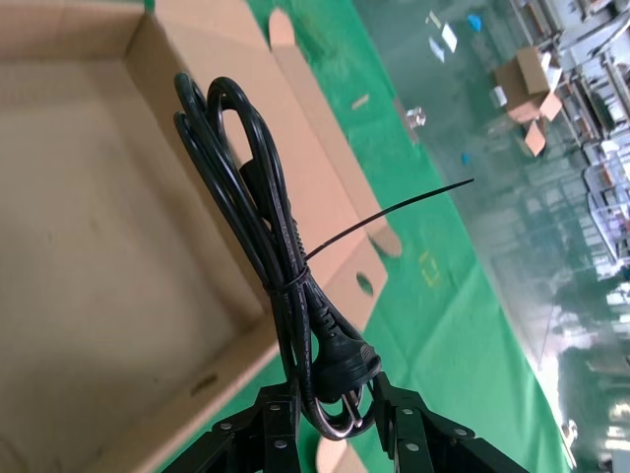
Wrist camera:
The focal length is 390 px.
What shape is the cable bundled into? It's folded into a long, narrow bundle of loops.
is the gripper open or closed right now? Closed on the cable
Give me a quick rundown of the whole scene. A black gripper is holding a bundled black power cable with a plug, next to an open, empty-looking cardboard box. The box sits on a green covering. In the background there's a shiny greenish floor with scraps on it, another cardboard box and some cluttered equipment.
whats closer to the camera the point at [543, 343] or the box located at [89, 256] The box located at [89, 256].
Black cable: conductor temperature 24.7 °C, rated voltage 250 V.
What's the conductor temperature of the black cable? 24.7 °C
